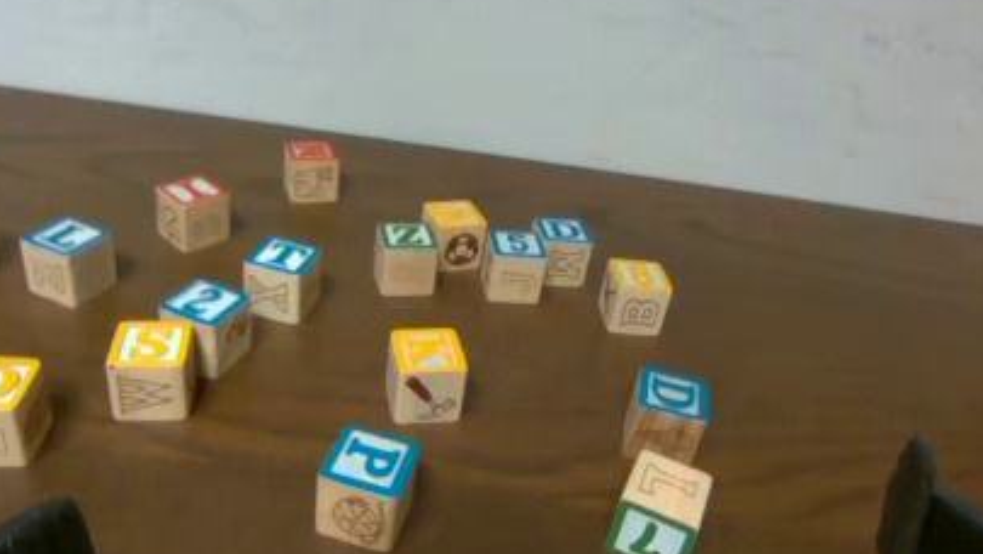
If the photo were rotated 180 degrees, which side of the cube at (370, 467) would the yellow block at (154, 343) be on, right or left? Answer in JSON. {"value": "right"}
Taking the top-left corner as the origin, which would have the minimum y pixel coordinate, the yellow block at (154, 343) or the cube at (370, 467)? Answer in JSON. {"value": "the yellow block"}
